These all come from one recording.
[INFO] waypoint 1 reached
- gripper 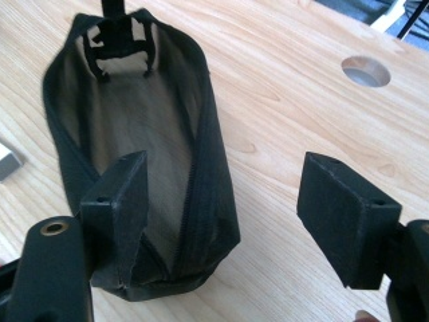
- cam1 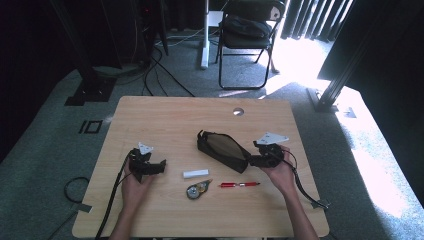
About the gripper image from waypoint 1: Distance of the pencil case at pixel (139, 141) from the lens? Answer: 8.9 inches.
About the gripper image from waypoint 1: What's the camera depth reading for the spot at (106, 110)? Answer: 9.4 inches.
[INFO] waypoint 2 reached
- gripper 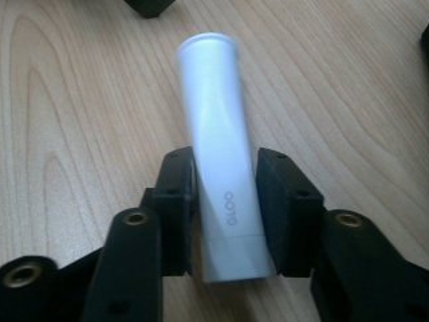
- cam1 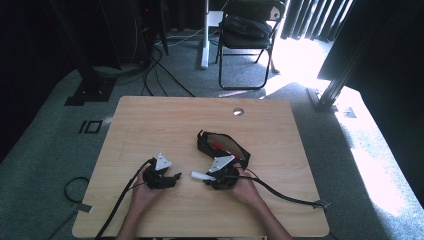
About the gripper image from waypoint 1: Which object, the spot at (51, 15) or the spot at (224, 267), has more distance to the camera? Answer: The spot at (51, 15).
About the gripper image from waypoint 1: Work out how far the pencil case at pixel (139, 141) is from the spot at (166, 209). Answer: 2.4 inches.
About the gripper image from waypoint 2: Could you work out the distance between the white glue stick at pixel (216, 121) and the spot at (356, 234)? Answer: 2.0 inches.
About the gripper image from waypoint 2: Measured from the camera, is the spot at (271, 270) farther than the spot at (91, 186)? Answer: No.
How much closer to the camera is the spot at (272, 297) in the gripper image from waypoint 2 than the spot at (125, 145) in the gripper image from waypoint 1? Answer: 4.8 inches.
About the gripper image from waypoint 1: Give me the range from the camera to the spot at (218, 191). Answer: 5.4 inches.
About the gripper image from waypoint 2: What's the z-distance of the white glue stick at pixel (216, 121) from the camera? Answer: 3.7 inches.
